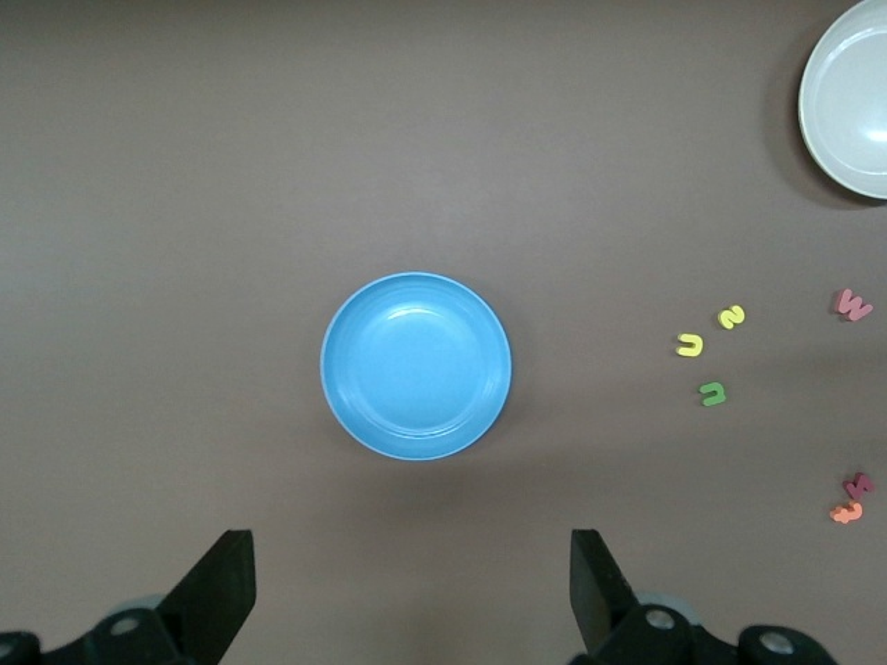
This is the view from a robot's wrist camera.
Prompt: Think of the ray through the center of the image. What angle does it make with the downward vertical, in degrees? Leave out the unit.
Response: 5

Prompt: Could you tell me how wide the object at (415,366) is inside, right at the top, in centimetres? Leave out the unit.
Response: 18.5

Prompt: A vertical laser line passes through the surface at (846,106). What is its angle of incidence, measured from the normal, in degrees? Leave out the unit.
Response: 2

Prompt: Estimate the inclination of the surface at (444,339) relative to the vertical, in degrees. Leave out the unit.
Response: 89

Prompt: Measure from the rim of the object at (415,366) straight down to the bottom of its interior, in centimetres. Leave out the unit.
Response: 1.7

